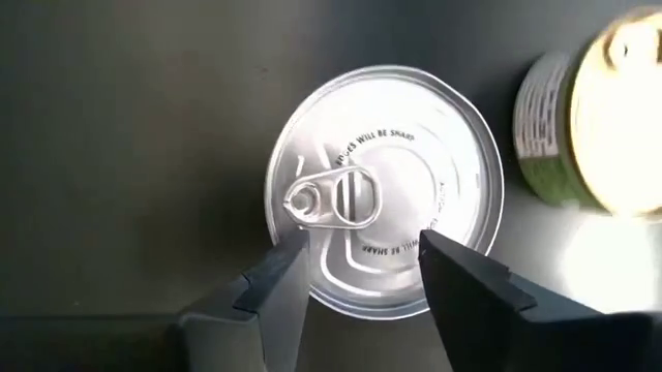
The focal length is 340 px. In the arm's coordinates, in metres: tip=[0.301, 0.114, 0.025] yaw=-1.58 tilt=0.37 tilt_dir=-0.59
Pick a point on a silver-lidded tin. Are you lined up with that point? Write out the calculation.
Silver-lidded tin: at (385, 192)
Where the gripper would land: (368, 241)
Offset right in the image ≈ 0.005 m
Offset up in the image ≈ 0.016 m
Image right, in the arm's axes = (cos(yaw), sin(yaw)) = (cos(-1.58), sin(-1.58)) = (-0.009, -1.000)
Image up, in the arm's axes = (-sin(yaw), cos(yaw)) = (1.000, -0.009)
Move = offset right × image right + offset up × image up = 0.005 × (-0.009, -1.000) + 0.016 × (1.000, -0.009) = (0.016, -0.005) m
New position = tip + move = (0.301, 0.114) + (0.016, -0.005) = (0.317, 0.109) m
Distance to move = √(0.016² + (-0.005)²) = 0.017 m
Lined up (within 0.02 m)? 0.017 < 0.02, so yes
